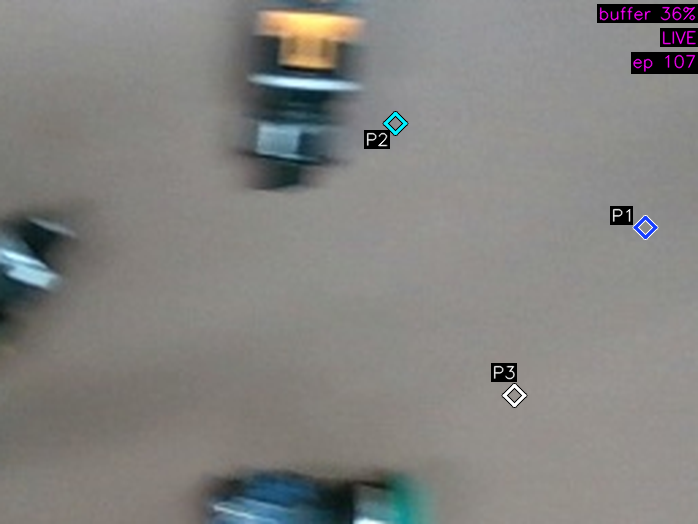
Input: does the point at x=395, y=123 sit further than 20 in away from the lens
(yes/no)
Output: No.
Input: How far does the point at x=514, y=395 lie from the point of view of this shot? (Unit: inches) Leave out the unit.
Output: 16.6
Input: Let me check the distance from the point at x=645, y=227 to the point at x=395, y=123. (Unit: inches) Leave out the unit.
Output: 4.1
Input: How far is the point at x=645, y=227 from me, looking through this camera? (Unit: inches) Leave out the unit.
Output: 16.2
